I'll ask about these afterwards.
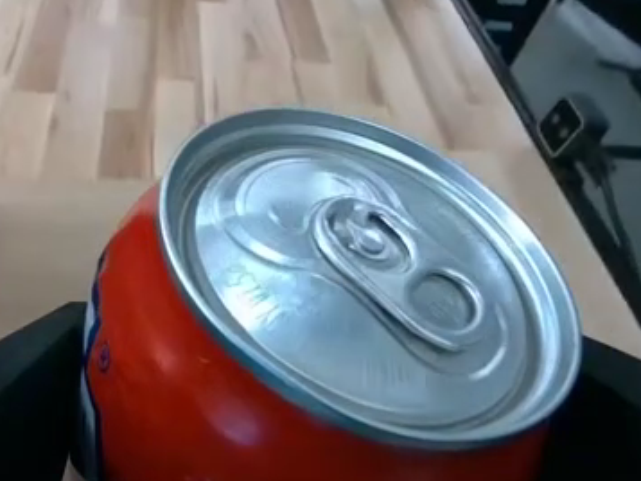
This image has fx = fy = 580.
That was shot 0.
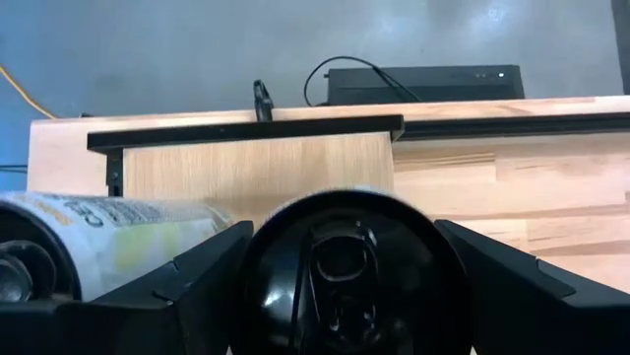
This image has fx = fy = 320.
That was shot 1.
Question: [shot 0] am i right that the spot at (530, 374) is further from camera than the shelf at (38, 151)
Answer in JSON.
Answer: {"value": false}

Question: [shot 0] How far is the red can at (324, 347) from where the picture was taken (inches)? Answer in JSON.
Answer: {"value_in": 2.8}

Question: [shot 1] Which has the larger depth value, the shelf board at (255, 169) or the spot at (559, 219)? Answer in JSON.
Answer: {"value": "spot at (559, 219)"}

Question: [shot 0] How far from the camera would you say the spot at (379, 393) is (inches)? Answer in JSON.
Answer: {"value_in": 2.8}

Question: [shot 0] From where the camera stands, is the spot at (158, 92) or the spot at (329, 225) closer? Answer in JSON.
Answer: {"value": "spot at (329, 225)"}

